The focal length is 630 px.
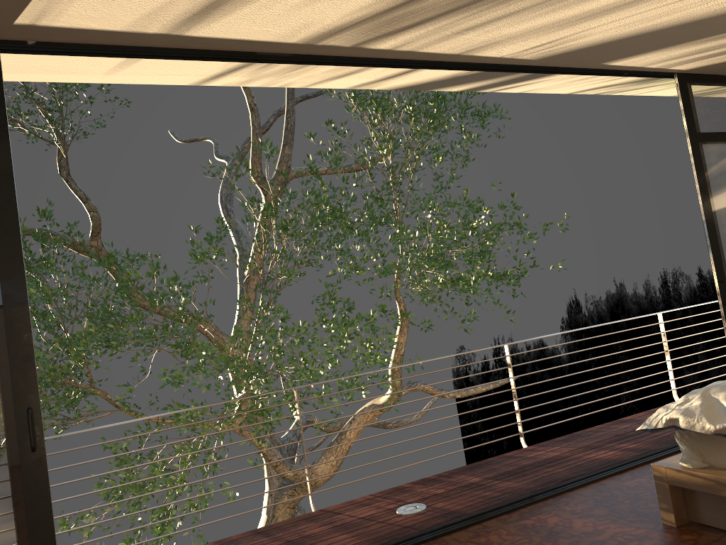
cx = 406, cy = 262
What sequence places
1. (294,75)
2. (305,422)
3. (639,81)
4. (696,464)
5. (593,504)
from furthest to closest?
1. (305,422)
2. (639,81)
3. (294,75)
4. (593,504)
5. (696,464)

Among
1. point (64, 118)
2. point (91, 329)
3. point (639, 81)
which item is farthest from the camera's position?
point (64, 118)

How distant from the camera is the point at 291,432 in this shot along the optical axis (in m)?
12.3

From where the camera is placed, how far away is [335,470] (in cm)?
1092

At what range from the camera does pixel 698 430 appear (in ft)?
8.69

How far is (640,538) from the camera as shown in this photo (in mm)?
2726

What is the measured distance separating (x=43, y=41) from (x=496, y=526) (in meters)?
3.04

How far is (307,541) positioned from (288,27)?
2585 millimetres

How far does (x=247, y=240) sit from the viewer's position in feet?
42.5

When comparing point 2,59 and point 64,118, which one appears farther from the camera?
point 64,118

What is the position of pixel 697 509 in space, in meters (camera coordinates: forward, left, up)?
(2.77, -1.29, -1.09)

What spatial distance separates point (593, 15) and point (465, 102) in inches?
237

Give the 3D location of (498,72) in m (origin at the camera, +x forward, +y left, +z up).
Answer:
(3.95, -0.58, 1.20)

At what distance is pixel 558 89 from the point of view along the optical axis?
471 centimetres

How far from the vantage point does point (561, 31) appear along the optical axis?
3.14 metres

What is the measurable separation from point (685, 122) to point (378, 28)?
8.46 feet

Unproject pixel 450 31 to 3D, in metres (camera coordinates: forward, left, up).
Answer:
(2.98, -0.21, 1.10)

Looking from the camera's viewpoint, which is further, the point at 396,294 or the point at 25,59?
the point at 396,294

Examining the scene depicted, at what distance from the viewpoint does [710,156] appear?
4442 mm

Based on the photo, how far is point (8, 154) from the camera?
8.29 feet

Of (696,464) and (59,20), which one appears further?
(696,464)

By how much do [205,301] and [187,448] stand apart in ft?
5.80

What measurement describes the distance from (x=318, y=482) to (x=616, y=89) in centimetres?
846
